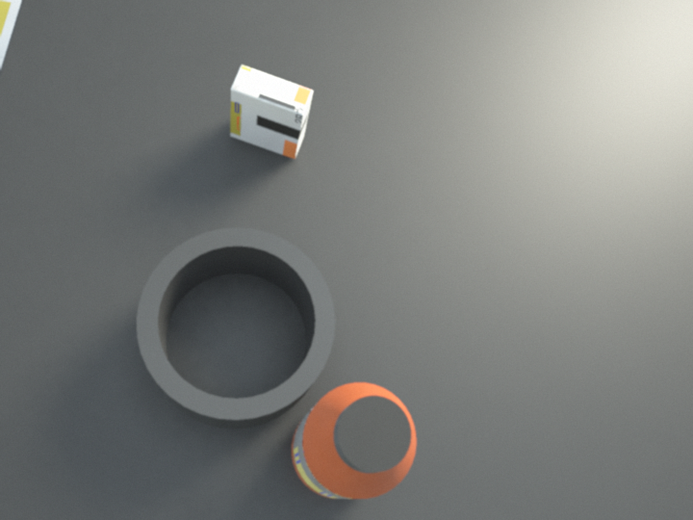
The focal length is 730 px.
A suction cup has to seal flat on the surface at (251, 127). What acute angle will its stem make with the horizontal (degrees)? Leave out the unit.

0

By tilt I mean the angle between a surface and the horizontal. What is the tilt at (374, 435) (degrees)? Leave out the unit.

0

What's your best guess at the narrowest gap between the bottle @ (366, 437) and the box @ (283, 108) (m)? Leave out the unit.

0.146

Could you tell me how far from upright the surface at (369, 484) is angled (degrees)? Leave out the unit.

30

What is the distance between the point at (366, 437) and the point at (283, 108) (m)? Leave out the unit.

0.185

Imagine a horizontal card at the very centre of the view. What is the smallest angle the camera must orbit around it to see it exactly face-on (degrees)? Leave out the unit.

20

